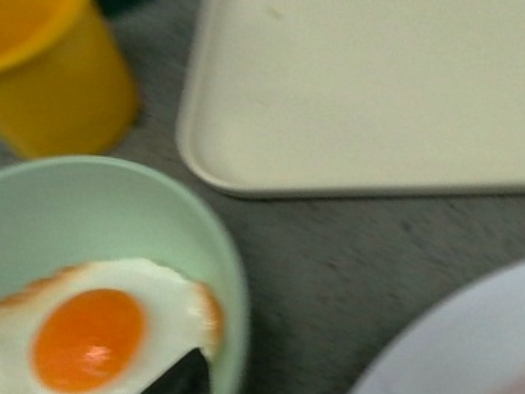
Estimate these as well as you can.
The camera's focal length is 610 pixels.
My fingers reach the plate seen at [498, 382] once I move 3.8 cm right, 6.5 cm down and 7.2 cm forward.
